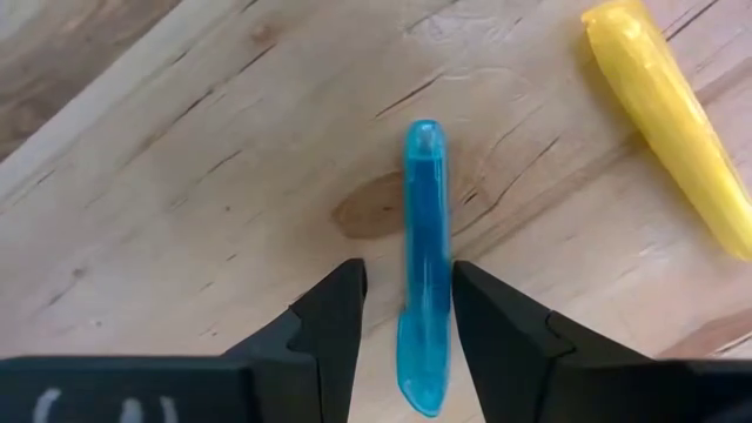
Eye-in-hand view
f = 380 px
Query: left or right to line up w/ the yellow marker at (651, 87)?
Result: Relative to my fingers, the yellow marker at (651, 87) is on my right.
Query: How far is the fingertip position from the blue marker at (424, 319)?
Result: Distance from the claw tips to the blue marker at (424, 319) is estimated at 0.017 metres.
